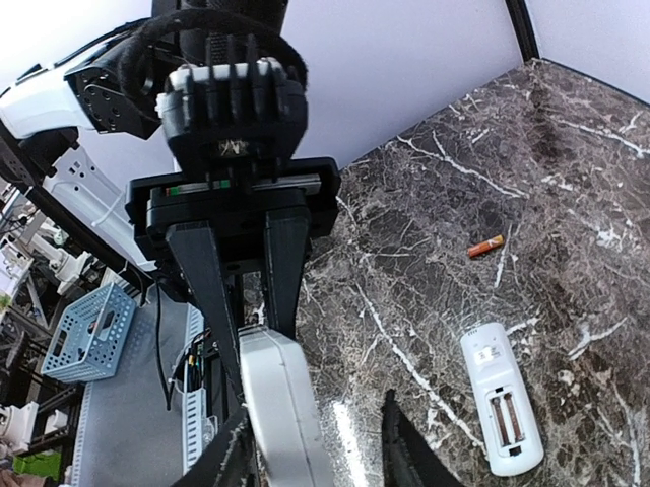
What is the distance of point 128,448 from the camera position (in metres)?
0.45

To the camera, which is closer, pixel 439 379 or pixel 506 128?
pixel 439 379

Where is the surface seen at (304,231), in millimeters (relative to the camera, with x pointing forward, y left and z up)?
(146, 5, 5)

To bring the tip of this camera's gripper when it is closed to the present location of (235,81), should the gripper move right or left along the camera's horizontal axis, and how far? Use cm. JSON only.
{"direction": "left", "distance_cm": 1.8}

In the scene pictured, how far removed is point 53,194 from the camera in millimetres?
352

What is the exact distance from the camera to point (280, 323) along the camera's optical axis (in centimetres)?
13.9

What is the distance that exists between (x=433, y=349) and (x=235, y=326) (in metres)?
0.26

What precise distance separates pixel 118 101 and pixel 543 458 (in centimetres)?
40.8

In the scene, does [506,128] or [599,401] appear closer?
[599,401]

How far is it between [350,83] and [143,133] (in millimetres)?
461

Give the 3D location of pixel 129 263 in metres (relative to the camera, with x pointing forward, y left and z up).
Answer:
(0.711, 0.420, -0.043)

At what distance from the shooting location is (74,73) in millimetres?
176

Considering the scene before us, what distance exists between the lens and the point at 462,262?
372 mm

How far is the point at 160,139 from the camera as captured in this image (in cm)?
56.5

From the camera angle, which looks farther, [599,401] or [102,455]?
[102,455]

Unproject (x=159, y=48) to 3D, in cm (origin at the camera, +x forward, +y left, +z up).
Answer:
(16.4, 8.9, 11.2)

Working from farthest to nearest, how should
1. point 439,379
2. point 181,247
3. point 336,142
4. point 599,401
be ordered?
1. point 336,142
2. point 439,379
3. point 599,401
4. point 181,247

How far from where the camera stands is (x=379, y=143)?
2.151 feet

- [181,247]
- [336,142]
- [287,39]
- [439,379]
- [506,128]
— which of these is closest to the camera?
[181,247]

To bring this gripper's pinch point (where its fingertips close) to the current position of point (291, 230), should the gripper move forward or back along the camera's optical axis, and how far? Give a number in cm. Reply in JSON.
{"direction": "forward", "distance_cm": 5.1}

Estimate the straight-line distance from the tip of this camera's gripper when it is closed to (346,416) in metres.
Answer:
0.27

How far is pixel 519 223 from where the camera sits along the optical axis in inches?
14.06

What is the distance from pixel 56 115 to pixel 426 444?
12.81 inches

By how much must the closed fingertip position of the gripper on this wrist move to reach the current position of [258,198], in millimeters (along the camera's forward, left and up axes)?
(53, 25, 71)

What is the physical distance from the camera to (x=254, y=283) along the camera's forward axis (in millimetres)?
549

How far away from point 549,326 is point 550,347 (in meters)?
0.02

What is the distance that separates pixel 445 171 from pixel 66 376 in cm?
89.4
